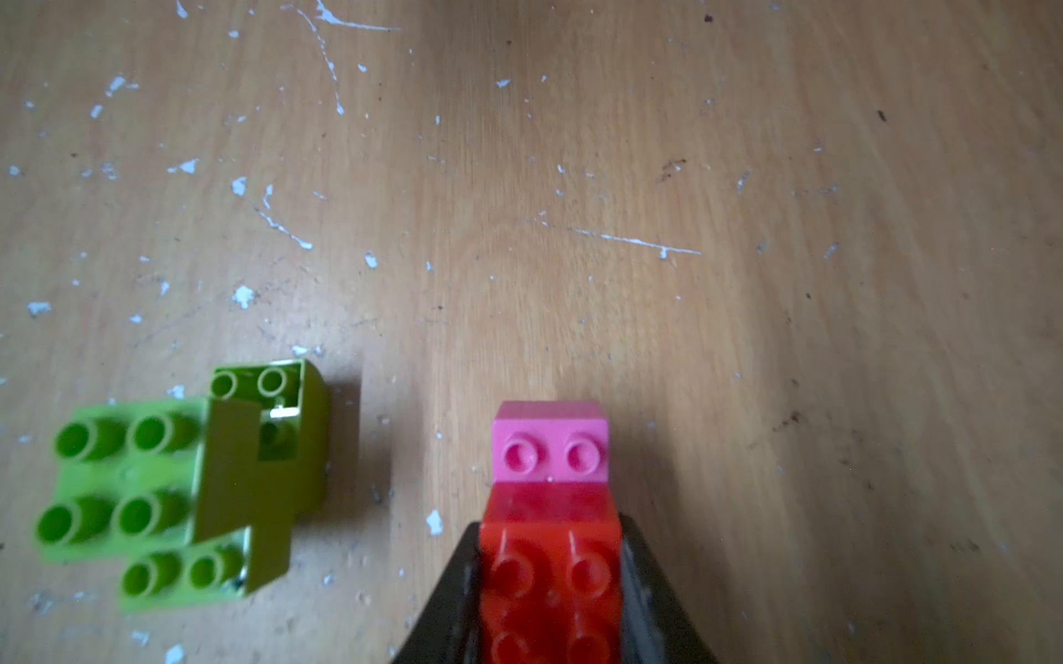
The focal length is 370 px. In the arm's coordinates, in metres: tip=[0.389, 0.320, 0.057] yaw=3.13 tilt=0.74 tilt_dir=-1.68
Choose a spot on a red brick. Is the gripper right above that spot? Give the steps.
Red brick: at (549, 579)
Going straight down, the gripper lands at: (537, 540)
Error right in the image ~ 0.001 m
Error up in the image ~ -0.004 m
Image right, in the arm's axes = (cos(yaw), sin(yaw)) = (cos(3.13), sin(3.13)) = (-1.000, 0.012)
Image up, in the arm's axes = (-sin(yaw), cos(yaw)) = (-0.012, -1.000)
Move = error right * image right + error up * image up = 0.001 * (-1.000, 0.012) + (-0.004) * (-0.012, -1.000) = (-0.001, 0.004) m
New position = tip + move = (0.389, 0.320) + (-0.001, 0.004) = (0.388, 0.324) m
Length of the move = sqrt((-0.001)**2 + 0.004**2) = 0.004 m
Lined up (within 0.02 m)? 0.004 < 0.02, so yes
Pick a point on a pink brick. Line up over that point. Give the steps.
Pink brick: at (552, 444)
Going straight down, the gripper lands at: (537, 540)
Error right in the image ~ 0.003 m
Error up in the image ~ 0.022 m
Image right, in the arm's axes = (cos(yaw), sin(yaw)) = (cos(3.13), sin(3.13)) = (-1.000, 0.012)
Image up, in the arm's axes = (-sin(yaw), cos(yaw)) = (-0.012, -1.000)
Move = error right * image right + error up * image up = 0.003 * (-1.000, 0.012) + 0.022 * (-0.012, -1.000) = (-0.003, -0.022) m
New position = tip + move = (0.389, 0.320) + (-0.003, -0.022) = (0.386, 0.298) m
Length of the move = sqrt((-0.003)**2 + (-0.022)**2) = 0.022 m
Already lined up (within 0.02 m)? 0.022 >= 0.02, so no
